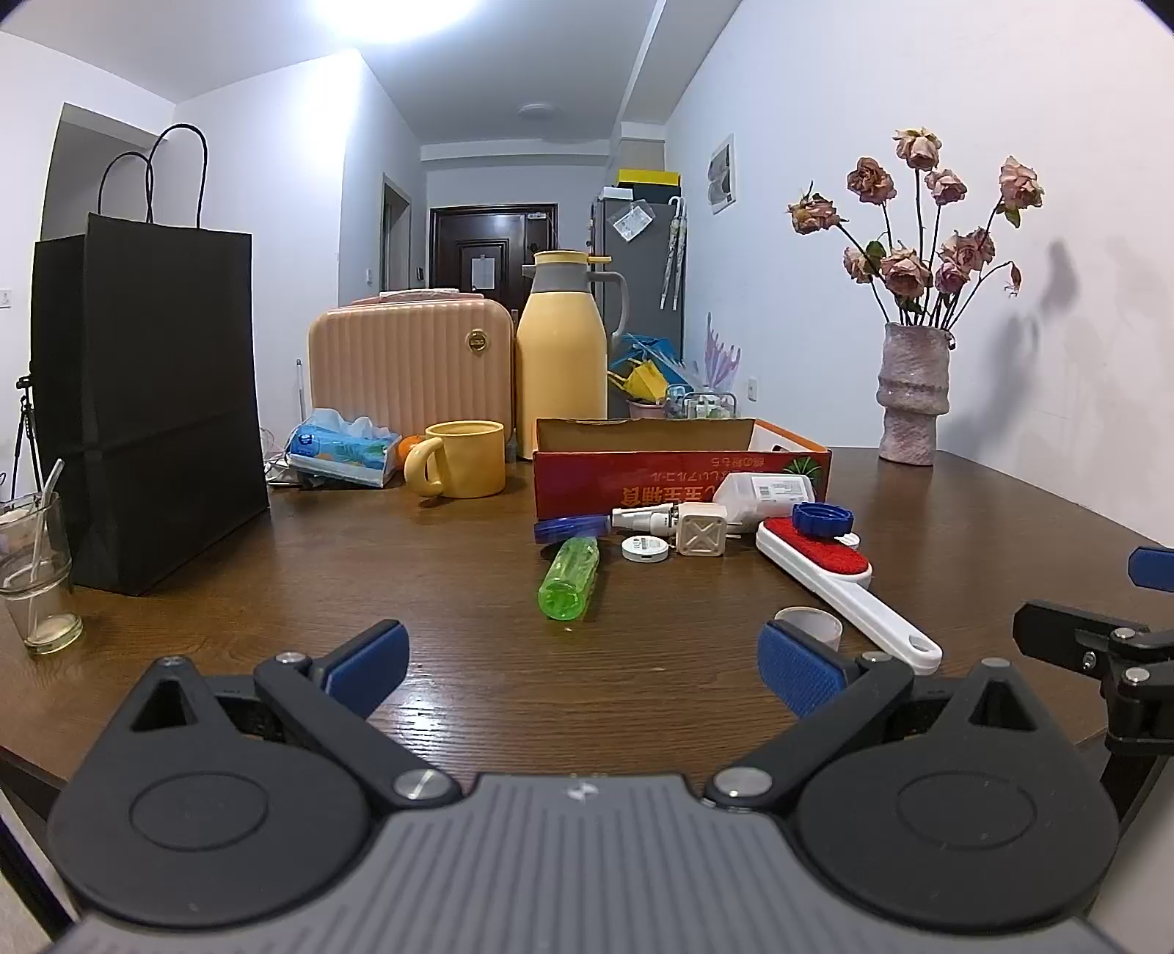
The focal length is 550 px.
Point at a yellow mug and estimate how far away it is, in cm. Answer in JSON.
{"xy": [467, 448], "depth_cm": 61.3}
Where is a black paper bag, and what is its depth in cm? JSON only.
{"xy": [144, 389], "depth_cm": 35.6}
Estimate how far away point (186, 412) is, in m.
0.42
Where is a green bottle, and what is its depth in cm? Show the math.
Location: (564, 594)
Endpoints: (549, 571), (593, 584)
Span in the image = sqrt((593 - 549)^2 + (584 - 571)^2) = 46 px
Real span ≈ 3.2 cm
Distance from the camera = focal length * real span / span in the image = 550 * 3.2 / 46 = 38.3 cm
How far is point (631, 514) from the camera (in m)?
0.51
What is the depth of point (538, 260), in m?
0.76
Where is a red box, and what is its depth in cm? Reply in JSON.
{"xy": [588, 465], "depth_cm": 54.3}
